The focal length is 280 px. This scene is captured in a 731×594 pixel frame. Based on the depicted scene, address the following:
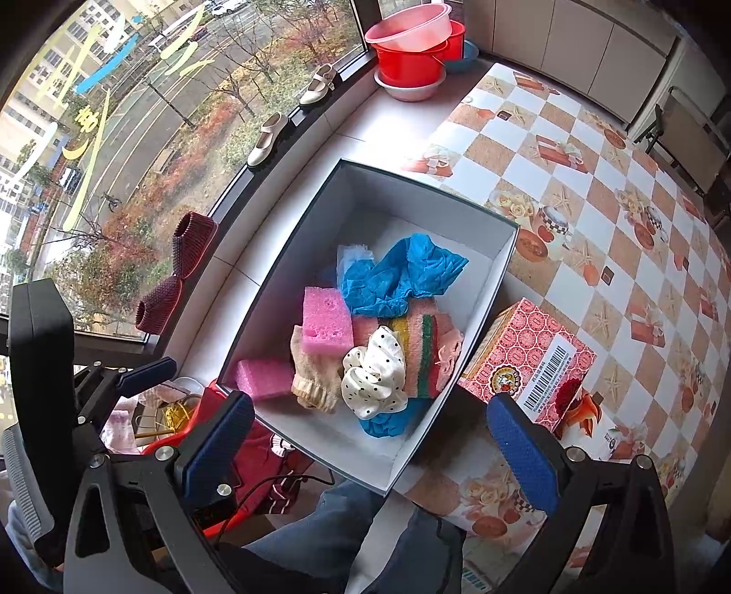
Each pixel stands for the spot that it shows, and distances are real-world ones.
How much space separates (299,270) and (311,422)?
0.178 m

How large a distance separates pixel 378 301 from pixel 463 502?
0.271 m

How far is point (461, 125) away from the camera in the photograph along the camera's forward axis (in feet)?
1.202

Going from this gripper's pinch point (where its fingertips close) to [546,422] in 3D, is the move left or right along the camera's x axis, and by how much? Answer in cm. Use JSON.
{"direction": "right", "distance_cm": 12.3}

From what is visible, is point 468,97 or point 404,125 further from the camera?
point 404,125

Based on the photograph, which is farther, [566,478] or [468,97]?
[468,97]

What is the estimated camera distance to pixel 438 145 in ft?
1.205

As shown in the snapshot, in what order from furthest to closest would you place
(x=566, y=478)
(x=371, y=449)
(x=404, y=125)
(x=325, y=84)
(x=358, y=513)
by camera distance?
(x=404, y=125) > (x=325, y=84) > (x=358, y=513) > (x=371, y=449) > (x=566, y=478)

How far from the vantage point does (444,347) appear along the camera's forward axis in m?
0.277

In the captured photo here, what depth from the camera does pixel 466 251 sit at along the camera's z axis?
33.3 centimetres

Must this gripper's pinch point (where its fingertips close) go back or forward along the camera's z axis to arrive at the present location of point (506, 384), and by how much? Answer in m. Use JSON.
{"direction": "forward", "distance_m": 0.039}

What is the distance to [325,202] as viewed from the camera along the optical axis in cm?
29.6

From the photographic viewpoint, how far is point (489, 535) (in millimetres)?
261

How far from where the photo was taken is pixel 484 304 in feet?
0.827

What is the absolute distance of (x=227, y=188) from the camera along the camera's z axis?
90.2 cm

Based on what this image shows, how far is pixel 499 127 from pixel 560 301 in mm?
295

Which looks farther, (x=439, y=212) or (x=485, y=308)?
(x=439, y=212)

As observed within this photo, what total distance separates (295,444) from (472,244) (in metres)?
0.298

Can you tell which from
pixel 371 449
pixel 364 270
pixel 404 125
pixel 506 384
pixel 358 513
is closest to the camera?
pixel 506 384

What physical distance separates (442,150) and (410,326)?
0.286 m

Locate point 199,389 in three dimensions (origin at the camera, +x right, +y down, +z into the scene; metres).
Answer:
(-0.692, 0.316, 0.977)

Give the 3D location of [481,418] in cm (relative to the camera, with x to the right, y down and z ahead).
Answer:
(13.4, 12.7, 30.0)

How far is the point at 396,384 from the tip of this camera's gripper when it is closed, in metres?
0.093

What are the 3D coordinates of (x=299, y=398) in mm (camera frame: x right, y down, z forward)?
(-70, 88, 274)

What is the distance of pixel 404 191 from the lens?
0.937ft

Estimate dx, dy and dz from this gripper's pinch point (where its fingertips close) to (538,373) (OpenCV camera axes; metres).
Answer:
(0.115, 0.005, 0.035)

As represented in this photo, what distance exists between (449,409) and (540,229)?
0.881 feet
